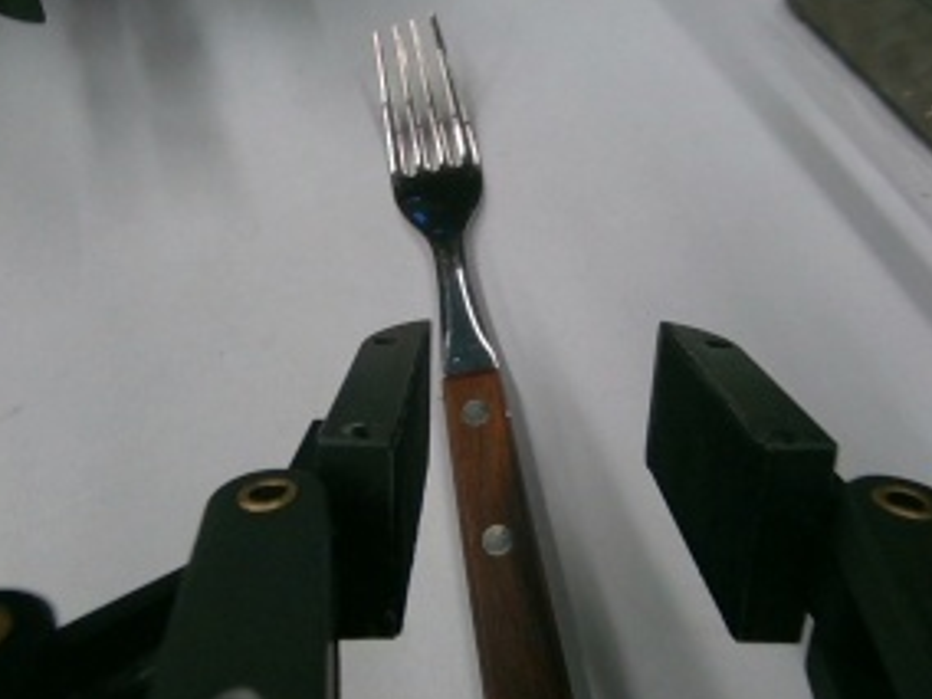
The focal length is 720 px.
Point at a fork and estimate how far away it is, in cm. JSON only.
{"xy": [431, 139], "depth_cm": 19.8}
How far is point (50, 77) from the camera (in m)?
0.24
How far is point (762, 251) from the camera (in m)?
0.17
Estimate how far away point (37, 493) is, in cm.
16.2
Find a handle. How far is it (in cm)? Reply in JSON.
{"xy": [536, 667], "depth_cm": 12.2}
